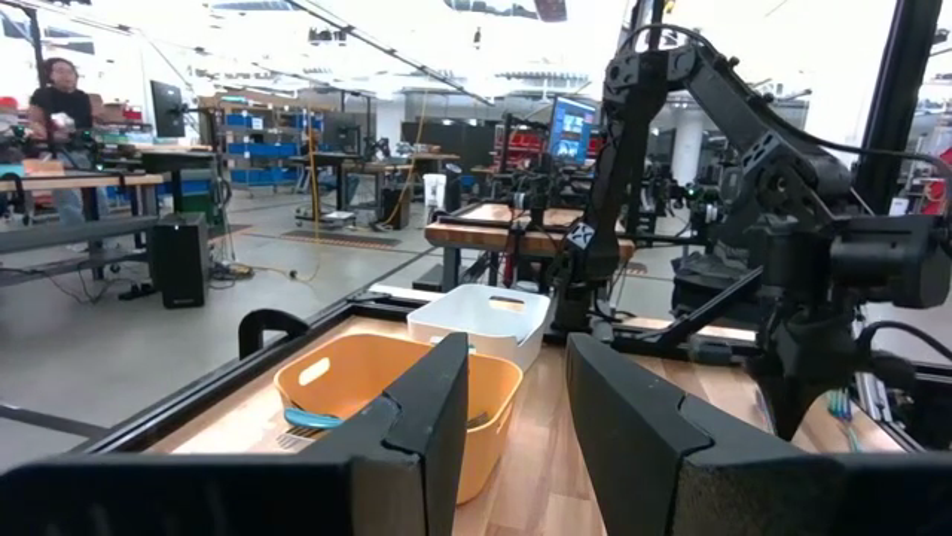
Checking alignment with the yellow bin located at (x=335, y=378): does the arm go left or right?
Easy: left.
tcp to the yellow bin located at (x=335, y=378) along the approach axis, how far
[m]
Something like 0.339 m.
